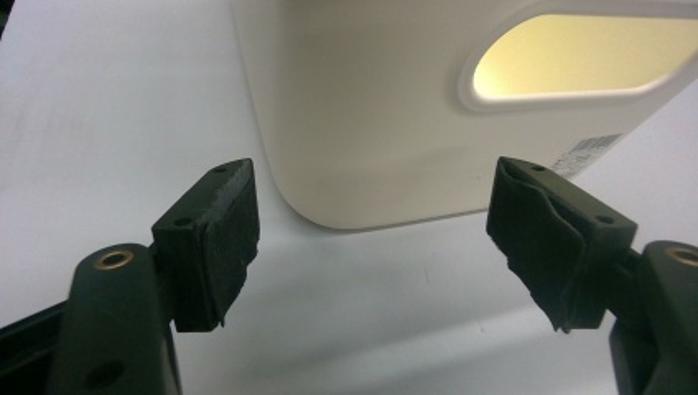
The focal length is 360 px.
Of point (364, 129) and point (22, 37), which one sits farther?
point (22, 37)

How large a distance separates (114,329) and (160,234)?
0.02 metres

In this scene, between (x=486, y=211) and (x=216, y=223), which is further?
(x=486, y=211)

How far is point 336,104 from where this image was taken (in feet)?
0.32

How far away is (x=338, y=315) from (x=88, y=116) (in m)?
0.16

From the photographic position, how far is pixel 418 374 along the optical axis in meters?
0.14

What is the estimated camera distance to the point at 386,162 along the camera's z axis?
0.391 ft

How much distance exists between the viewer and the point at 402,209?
5.98 inches

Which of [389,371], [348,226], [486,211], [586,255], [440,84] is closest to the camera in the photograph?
[586,255]

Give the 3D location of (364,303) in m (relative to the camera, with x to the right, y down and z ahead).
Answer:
(0.007, 0.045, 0.149)

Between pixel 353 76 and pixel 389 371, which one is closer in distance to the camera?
pixel 353 76

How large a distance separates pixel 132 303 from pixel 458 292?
0.444 feet

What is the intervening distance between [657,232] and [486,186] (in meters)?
0.14

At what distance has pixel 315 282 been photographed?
0.15 metres

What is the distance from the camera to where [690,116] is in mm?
310

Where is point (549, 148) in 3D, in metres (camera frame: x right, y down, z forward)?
(0.079, -0.019, 0.138)

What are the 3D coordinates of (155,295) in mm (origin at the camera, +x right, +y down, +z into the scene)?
(-34, 18, 63)

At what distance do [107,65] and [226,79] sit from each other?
0.07 m

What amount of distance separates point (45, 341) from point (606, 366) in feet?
0.65

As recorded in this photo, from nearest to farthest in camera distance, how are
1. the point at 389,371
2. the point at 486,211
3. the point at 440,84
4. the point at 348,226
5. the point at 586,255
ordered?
1. the point at 586,255
2. the point at 440,84
3. the point at 389,371
4. the point at 348,226
5. the point at 486,211

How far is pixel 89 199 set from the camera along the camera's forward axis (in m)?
0.15

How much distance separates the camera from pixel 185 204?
0.08m

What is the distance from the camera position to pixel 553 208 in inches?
3.23
